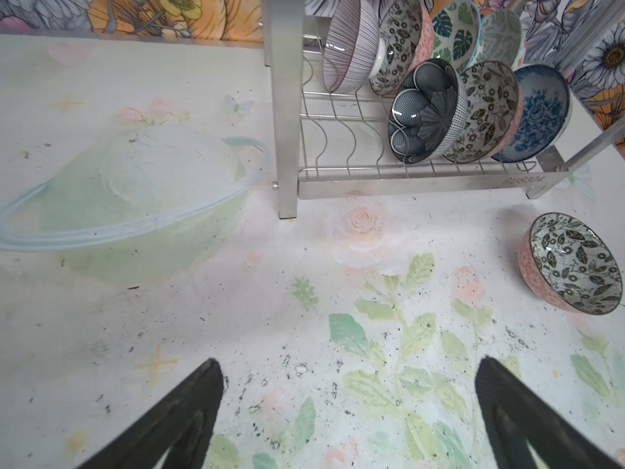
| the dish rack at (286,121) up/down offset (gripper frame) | Up: 6.4 cm |
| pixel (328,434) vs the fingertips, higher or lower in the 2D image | Lower |
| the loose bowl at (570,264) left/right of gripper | Right |
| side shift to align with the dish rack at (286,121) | Left: 4.7 cm |
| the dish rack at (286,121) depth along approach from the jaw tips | 15.1 cm |
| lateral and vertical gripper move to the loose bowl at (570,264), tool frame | Right: 29.4 cm, down: 11.1 cm |
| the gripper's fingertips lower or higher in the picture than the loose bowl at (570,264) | Lower |
